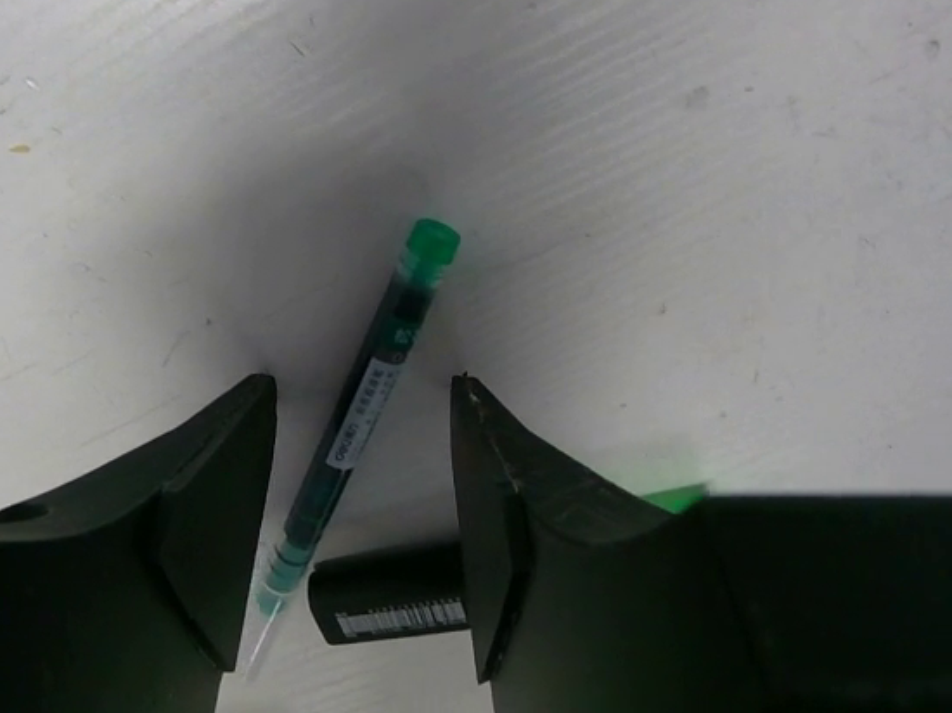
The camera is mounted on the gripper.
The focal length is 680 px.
(1) How far forward must the end effector still travel before its fingertips draw level with the green pen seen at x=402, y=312, in centimetres?
Solution: About 0.6 centimetres along the axis.
(2) Estimate the left/right move needed to align the gripper with the green pen. Give it in centimetres.
Solution: Roughly 0.9 centimetres to the right for the green pen.
